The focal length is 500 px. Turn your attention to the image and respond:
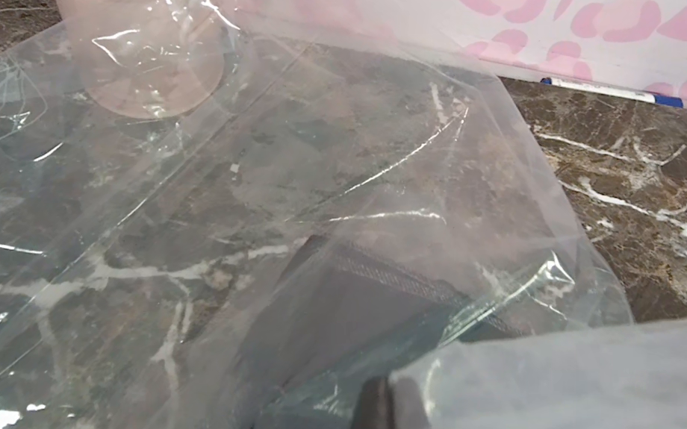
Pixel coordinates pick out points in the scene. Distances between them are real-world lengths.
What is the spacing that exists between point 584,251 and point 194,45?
11.43 inches

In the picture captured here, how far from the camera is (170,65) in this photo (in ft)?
0.999

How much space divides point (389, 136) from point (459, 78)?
90 millimetres

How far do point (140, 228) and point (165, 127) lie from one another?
67 mm

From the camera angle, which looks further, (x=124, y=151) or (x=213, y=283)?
(x=124, y=151)

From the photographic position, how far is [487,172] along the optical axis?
36.5 cm

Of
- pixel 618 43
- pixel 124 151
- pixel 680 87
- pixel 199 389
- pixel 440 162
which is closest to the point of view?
pixel 199 389

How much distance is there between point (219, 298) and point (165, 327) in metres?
0.029

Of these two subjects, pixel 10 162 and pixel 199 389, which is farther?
pixel 10 162

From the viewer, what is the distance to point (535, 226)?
1.150 feet

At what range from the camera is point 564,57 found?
43.6 centimetres

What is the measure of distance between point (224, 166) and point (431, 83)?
0.575ft

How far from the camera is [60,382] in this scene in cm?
27.4

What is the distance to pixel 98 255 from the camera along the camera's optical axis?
0.984 ft

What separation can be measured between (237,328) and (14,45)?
9.36 inches

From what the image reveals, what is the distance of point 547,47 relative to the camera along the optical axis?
1.397ft

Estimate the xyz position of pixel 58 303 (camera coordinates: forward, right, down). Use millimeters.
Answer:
(287, -146, 39)

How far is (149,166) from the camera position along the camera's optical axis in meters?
0.326

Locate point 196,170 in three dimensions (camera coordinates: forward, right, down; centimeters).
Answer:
(33.0, -9.2, -2.9)

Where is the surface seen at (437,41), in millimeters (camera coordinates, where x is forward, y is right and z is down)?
(428, 85, -147)

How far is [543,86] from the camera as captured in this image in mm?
415

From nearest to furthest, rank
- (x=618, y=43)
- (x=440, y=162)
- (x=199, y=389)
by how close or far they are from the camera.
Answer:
(x=199, y=389) < (x=440, y=162) < (x=618, y=43)

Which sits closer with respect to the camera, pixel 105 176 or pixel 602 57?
pixel 105 176
